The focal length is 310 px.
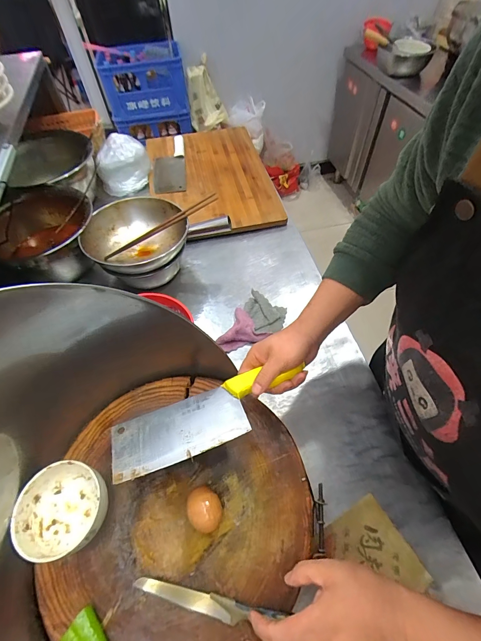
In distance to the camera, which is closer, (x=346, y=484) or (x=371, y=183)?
(x=346, y=484)

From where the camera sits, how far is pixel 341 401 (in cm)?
58.8

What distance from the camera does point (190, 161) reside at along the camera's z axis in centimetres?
101.3

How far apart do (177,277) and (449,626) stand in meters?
0.705

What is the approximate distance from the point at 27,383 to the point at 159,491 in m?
0.262

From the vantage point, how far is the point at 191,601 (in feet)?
1.192

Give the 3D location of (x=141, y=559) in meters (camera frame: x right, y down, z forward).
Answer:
(-0.127, 0.306, 0.396)

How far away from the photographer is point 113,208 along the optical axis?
739 millimetres

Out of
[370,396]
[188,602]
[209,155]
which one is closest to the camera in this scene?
[188,602]

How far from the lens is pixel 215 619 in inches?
13.93

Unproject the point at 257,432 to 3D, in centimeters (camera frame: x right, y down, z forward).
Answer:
(2.5, 16.9, 46.8)

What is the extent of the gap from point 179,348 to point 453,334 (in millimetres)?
401

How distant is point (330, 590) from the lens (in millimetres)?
307

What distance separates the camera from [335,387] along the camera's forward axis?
0.602m

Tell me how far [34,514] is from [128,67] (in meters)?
1.800

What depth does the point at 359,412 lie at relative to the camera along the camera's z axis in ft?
1.876

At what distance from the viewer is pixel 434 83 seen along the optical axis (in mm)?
1575

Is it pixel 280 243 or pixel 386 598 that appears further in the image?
pixel 280 243

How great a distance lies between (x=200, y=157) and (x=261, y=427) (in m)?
0.955

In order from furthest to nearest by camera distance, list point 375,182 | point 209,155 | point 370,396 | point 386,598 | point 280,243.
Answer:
point 375,182 > point 209,155 > point 280,243 > point 370,396 > point 386,598

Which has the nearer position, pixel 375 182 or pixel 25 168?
pixel 25 168

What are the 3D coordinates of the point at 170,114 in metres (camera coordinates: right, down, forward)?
(-0.368, -1.078, 1.624)

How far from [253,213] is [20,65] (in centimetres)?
85.9
